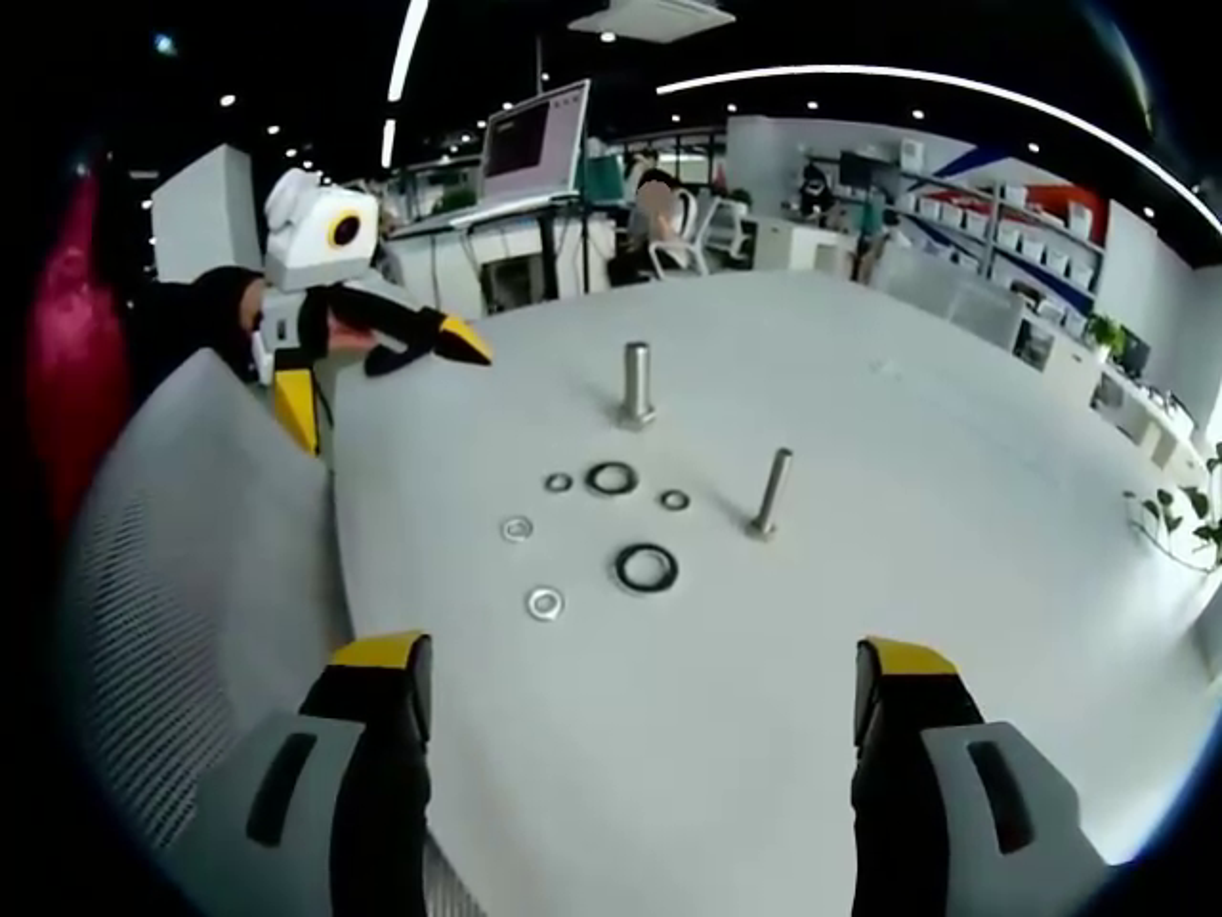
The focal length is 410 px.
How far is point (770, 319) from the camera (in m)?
0.567
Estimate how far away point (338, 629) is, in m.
0.176
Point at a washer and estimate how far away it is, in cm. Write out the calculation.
Location: (646, 566)
Edge pixels: (615, 568), (676, 568)
Size in the image = 676 - 615 = 61 px
Real size ≈ 3.3 cm
Depth = focal length × real size / size in the image = 410 × 3.3 / 61 = 22.2 cm
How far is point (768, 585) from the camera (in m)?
0.203
